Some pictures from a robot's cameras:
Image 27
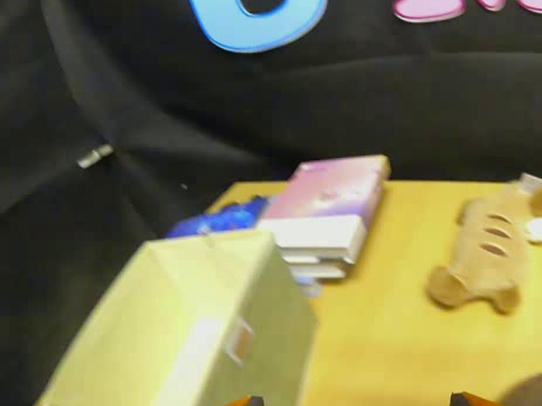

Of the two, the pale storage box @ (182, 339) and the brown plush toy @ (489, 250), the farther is the pale storage box.
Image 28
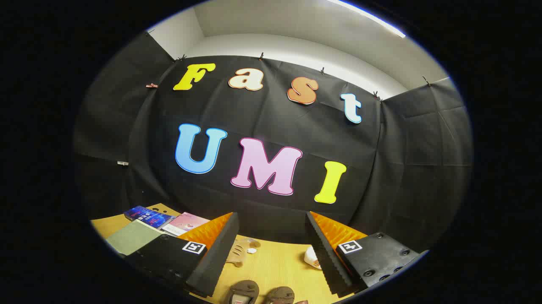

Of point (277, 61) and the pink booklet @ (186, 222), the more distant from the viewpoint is point (277, 61).
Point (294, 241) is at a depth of 74.5 centimetres.
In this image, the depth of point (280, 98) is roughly 80.8 centimetres.
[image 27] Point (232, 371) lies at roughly 28.6 centimetres from the camera.
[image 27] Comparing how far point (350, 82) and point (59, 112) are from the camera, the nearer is point (350, 82).
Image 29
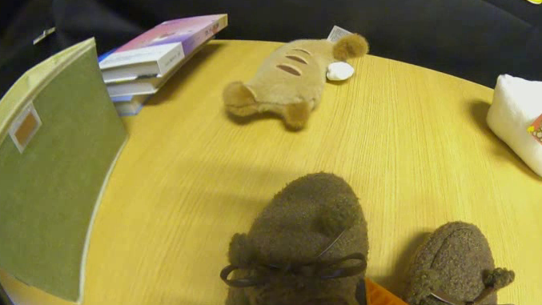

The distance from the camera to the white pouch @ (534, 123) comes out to 20.4 centimetres.
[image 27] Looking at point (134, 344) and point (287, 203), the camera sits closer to point (134, 344).
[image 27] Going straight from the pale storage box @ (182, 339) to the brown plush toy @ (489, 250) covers 43.7 centimetres.
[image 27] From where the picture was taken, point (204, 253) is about 46.8 centimetres away.
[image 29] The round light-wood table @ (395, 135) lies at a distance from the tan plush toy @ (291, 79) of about 16.3 centimetres.
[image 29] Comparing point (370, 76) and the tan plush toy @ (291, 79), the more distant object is point (370, 76).
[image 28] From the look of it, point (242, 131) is 78.0 centimetres from the camera.
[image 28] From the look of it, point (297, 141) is 79.3 centimetres from the camera.
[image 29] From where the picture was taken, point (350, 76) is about 40.5 centimetres away.
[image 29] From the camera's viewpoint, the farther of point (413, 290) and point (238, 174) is point (238, 174).
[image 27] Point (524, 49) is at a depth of 49.5 centimetres.
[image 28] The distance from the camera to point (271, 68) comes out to 83.0 centimetres.
